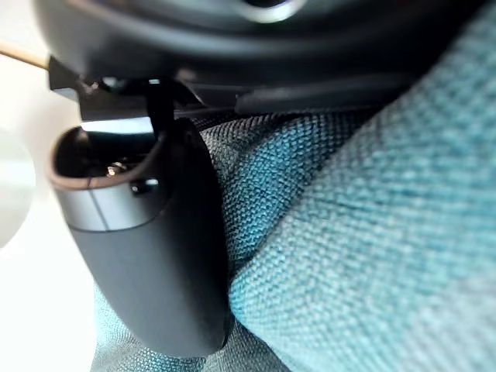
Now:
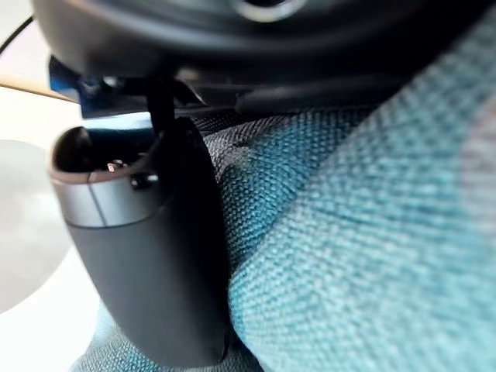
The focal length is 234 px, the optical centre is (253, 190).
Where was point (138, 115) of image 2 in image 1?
moved
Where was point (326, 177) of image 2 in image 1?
moved
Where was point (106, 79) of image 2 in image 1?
on the gripper
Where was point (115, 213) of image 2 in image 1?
moved
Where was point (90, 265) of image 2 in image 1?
on the gripper
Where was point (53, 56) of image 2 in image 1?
on the gripper
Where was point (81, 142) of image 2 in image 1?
on the gripper
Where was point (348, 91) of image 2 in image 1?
on the gripper
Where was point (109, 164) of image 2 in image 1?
on the gripper
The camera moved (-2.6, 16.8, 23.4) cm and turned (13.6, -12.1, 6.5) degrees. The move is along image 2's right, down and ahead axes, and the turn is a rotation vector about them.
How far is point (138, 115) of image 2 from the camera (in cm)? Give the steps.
Match in image 1: it moved, so can't triangulate
Depth by eye ≈ 5.7 cm
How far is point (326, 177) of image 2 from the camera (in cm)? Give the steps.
Match in image 1: it moved, so can't triangulate
Depth by eye ≈ 5.1 cm
